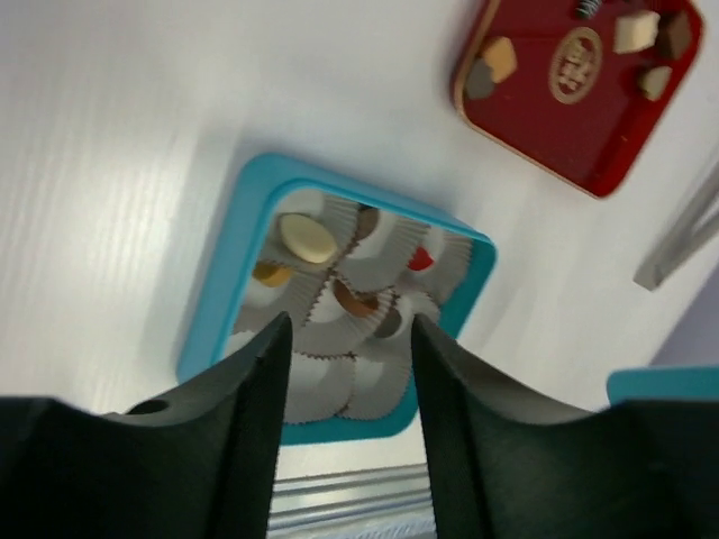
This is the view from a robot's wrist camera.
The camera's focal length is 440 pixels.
Operator: Tell me: pixel <163, 65> or pixel <160, 400>, which is nearer the camera?
Robot: pixel <160, 400>
Operator: I need to know which of pixel <697, 258> and pixel <674, 34> is farther from the camera.
Robot: pixel <697, 258>
Operator: Need the closer of pixel <245, 465> and pixel <498, 422> to the camera.
Robot: pixel <498, 422>
